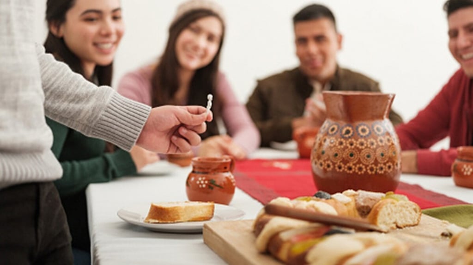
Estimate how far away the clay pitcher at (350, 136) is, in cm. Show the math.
Edges: (355, 91), (355, 190)
True size ≈ 22.5 cm
Size in the image = 190 - 91 = 99 px
Focal length ≈ 570 px
Distance from the camera = focal length · true size / size in the image = 570 · 22.5 / 99 = 129.5 cm
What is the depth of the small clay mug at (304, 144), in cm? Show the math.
Edges: (306, 126), (306, 158)
True size ≈ 13.4 cm
Size in the image = 158 - 126 = 32 px
Distance from the camera = focal length · true size / size in the image = 570 · 13.4 / 32 = 238.7 cm
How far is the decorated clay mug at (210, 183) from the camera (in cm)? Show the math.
Edges: (185, 180), (235, 180)
True size ≈ 11.1 cm
Size in the image = 235 - 185 = 50 px
Distance from the camera = focal length · true size / size in the image = 570 · 11.1 / 50 = 126.5 cm
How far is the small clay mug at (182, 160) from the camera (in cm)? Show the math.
Edges: (167, 159), (194, 155)
True size ≈ 9.7 cm
Size in the image = √((194 - 167)² + (159 - 155)²) = 27 px
Distance from the camera = focal length · true size / size in the image = 570 · 9.7 / 27 = 204.8 cm
